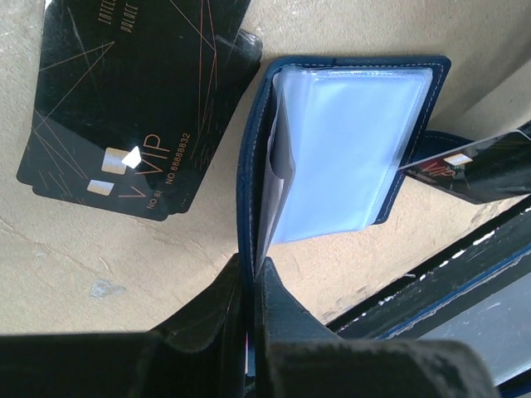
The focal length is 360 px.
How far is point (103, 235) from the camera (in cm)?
17.1
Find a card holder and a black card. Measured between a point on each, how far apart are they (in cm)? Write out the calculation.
Card holder: pixel (328, 70), depth ≈ 14.2 cm
Black card: pixel (140, 90), depth ≈ 12.1 cm
Offset across the image ≈ 6.9 cm
Depth offset = 14.2 - 12.1 = 2.1 cm
Total distance = √(offset across the image² + depth offset²) = √(6.9² + 2.1²) = 7.2 cm
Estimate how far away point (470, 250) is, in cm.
28.9
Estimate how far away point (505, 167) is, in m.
0.15
